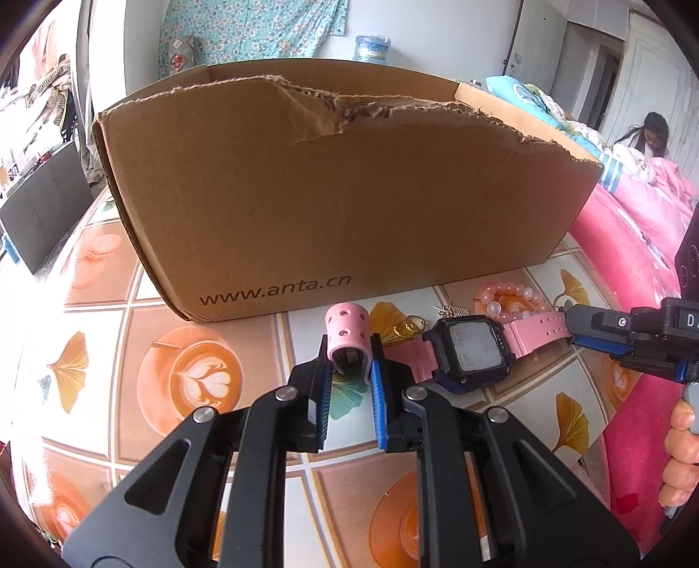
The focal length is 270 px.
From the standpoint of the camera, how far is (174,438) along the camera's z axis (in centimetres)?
5.2

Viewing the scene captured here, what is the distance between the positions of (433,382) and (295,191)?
11.2 cm

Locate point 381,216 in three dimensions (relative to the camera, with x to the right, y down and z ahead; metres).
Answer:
(0.012, -0.026, 0.110)

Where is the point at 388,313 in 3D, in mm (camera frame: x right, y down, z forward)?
(21, 20, 152)

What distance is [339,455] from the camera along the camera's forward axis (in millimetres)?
98

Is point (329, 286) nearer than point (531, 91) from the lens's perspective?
Yes

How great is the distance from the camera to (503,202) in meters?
0.124

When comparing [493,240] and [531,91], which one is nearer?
[493,240]

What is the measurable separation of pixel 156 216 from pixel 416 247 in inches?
4.63

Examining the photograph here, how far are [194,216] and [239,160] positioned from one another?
0.027 m

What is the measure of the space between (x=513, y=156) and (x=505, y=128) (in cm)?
1.8

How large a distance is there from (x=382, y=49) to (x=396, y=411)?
6.891ft

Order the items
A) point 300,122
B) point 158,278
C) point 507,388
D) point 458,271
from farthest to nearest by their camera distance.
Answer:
point 458,271, point 507,388, point 158,278, point 300,122

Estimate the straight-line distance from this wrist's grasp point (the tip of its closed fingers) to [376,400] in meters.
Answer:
0.051

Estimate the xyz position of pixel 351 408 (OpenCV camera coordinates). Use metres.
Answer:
(0.000, 0.060, 0.114)

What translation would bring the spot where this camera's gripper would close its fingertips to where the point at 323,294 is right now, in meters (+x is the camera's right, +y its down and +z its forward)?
(-0.014, -0.026, 0.011)

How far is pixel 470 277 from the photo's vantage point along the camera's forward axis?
17.9cm

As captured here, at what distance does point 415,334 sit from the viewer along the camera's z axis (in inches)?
5.70

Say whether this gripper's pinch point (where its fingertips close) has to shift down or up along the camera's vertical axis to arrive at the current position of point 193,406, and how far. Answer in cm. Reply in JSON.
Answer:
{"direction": "down", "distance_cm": 2.6}

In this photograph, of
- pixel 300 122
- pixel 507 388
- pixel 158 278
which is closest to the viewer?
pixel 300 122

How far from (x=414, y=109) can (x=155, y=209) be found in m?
0.094

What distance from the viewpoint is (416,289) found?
16.7cm

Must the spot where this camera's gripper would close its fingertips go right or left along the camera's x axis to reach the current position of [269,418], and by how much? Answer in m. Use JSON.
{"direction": "left", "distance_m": 0.022}

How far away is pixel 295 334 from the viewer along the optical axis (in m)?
0.136

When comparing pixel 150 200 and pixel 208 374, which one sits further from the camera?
pixel 208 374

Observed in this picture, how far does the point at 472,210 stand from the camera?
0.123m

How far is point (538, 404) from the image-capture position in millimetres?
120
